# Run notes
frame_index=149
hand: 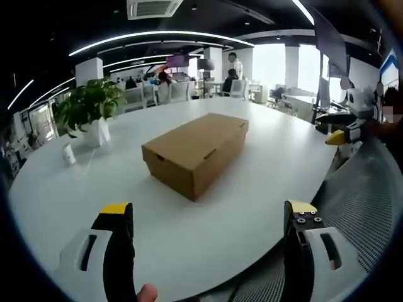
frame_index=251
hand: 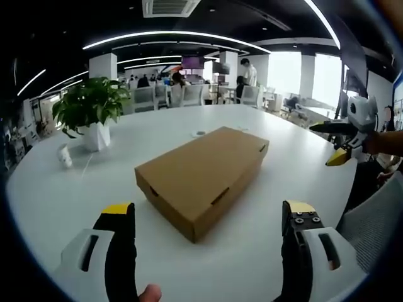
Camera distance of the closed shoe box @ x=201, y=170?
242 millimeters.

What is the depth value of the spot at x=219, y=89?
3995 millimeters.

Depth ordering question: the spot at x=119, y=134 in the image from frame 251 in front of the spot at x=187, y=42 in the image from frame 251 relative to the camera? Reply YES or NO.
YES.

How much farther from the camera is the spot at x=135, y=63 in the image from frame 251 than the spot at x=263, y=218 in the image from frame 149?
4408 millimeters.

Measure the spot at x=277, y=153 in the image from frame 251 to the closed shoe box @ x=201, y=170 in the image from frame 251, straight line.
353 millimeters.

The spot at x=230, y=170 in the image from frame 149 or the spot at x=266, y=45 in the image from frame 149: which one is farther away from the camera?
The spot at x=266, y=45 in the image from frame 149.

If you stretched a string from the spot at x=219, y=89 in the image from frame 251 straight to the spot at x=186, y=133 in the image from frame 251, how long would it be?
3866 millimeters.

